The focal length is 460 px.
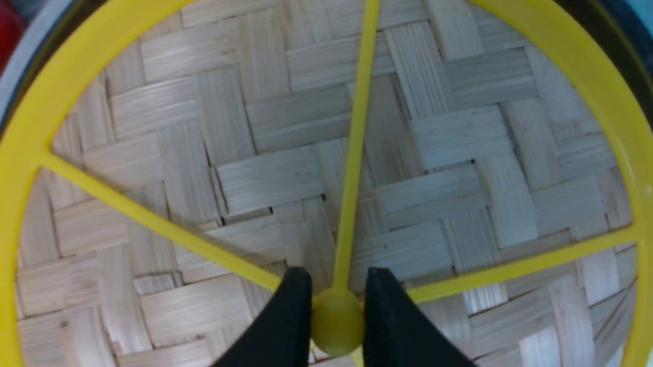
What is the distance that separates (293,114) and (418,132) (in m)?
0.03

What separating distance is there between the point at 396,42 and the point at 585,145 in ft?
0.20

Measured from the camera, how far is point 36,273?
124 mm

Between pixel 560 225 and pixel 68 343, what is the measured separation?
0.14m

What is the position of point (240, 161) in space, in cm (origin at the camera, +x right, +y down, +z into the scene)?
(-2.3, -0.7, 12.1)

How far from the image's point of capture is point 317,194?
120mm

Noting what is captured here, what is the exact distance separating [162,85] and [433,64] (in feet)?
0.24

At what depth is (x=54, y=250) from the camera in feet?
0.41

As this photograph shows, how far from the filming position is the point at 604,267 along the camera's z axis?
0.434 ft

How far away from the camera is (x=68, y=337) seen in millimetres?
125

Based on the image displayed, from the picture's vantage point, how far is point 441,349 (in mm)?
79

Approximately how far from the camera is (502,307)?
0.13 meters

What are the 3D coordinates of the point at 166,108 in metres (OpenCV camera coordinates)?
(-0.042, -0.021, 0.120)

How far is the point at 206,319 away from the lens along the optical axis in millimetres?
122

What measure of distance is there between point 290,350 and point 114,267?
67 mm

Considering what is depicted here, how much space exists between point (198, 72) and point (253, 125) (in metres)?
0.02

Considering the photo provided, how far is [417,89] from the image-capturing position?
126mm

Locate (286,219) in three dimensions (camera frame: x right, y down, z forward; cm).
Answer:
(-1.1, 0.8, 11.9)
